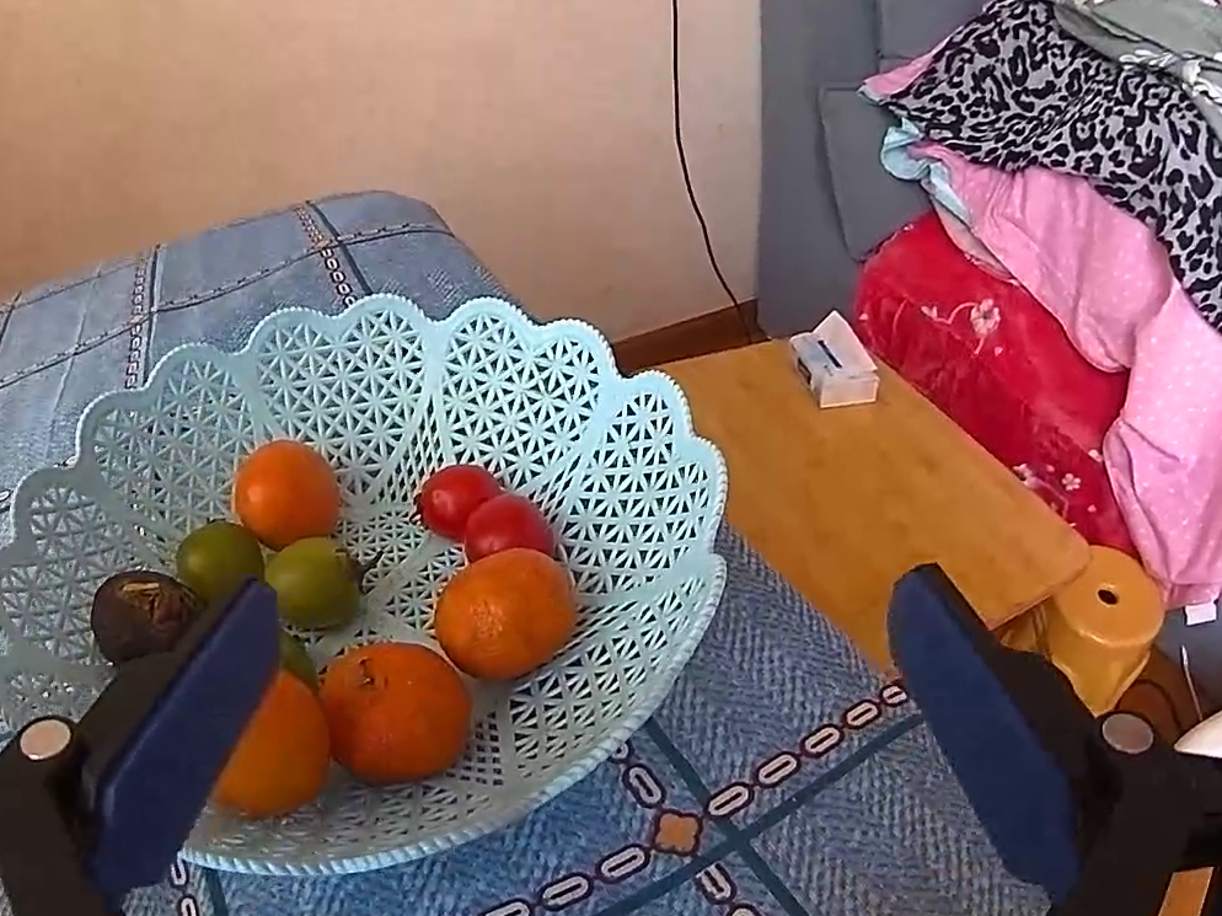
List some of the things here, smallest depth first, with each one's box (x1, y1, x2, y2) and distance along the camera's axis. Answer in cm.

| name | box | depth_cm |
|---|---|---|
| orange fruit | [213, 668, 329, 816] | 14.3 |
| orange fruit | [318, 642, 471, 783] | 16.1 |
| dark brown fruit | [90, 569, 203, 664] | 17.7 |
| orange fruit | [434, 547, 575, 681] | 18.4 |
| green lime | [264, 537, 360, 630] | 20.6 |
| green lime | [176, 520, 264, 607] | 21.2 |
| red tomato | [462, 493, 556, 563] | 22.5 |
| orange fruit | [232, 439, 341, 550] | 23.2 |
| red tomato | [416, 465, 502, 541] | 24.2 |
| yellow plastic stool | [999, 546, 1165, 716] | 79.0 |
| small wooden table | [663, 342, 1088, 668] | 88.0 |
| blue-gray pillow | [819, 86, 931, 262] | 131.4 |

